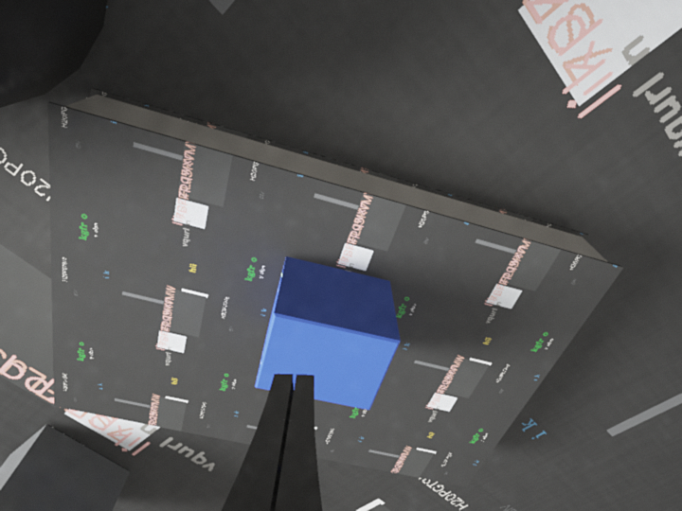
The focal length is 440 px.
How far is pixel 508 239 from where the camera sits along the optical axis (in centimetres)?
14.7

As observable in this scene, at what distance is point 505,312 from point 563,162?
0.191 ft

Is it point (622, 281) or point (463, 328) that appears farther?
point (622, 281)

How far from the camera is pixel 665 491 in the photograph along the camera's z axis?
0.256m

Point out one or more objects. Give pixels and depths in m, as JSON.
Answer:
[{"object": "book", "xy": [214, 253], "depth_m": 0.150}, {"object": "block", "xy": [331, 332], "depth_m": 0.125}]

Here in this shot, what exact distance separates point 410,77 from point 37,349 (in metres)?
0.200

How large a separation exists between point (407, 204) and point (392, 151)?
27 millimetres

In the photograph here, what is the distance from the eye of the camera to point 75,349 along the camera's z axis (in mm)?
171

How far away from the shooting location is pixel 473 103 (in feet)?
0.494

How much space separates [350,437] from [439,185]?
0.377 ft

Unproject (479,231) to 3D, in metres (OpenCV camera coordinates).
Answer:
(0.045, -0.008, 0.146)

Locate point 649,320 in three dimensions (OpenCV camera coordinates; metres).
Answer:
(0.136, 0.029, 0.196)

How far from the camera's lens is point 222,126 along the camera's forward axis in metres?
0.154

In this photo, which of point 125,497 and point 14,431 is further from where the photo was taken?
point 125,497

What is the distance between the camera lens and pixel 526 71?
14.6cm

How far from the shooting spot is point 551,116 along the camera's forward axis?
0.501ft

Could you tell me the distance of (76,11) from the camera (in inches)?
4.80

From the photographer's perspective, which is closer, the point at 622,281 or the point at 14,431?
the point at 622,281
